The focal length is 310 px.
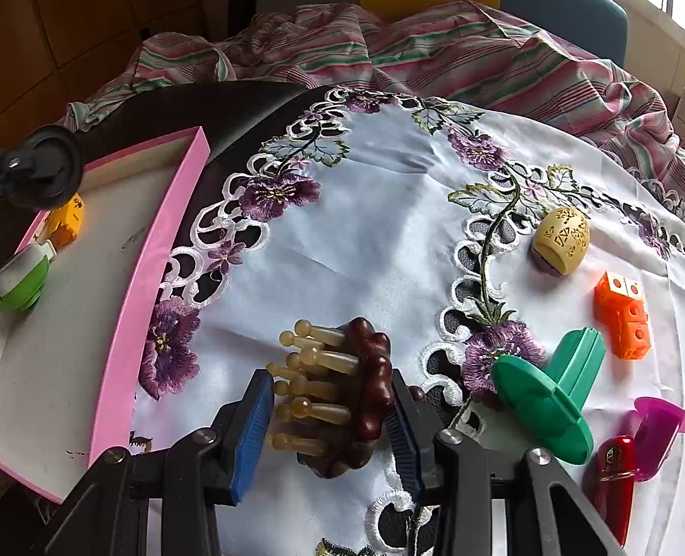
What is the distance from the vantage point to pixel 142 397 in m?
0.132

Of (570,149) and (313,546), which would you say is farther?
(570,149)

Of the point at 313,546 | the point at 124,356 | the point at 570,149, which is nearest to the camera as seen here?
the point at 313,546

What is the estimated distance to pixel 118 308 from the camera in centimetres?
16.4

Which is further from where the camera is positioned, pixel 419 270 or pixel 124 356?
pixel 419 270

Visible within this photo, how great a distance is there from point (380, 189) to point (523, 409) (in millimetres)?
178

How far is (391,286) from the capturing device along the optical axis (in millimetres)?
181

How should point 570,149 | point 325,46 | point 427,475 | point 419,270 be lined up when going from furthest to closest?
point 325,46 → point 570,149 → point 419,270 → point 427,475

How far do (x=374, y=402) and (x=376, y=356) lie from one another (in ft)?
0.052

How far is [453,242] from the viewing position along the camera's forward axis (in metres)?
0.201

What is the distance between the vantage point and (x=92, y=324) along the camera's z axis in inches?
6.16

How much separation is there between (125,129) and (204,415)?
0.475 m

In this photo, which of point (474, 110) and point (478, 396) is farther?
point (474, 110)

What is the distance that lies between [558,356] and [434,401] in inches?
2.83

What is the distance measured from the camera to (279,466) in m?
0.121

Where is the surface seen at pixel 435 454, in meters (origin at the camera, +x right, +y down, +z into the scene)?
(0.026, 0.048, 0.074)

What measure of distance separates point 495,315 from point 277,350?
0.418 ft

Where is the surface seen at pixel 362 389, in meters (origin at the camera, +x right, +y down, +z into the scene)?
(0.007, 0.036, 0.097)

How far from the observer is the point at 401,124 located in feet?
0.957

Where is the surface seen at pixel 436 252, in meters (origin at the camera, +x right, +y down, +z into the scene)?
(0.061, -0.017, 0.196)

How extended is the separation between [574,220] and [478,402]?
15.9 centimetres

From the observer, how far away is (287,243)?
197mm

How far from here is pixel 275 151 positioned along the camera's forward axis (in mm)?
259
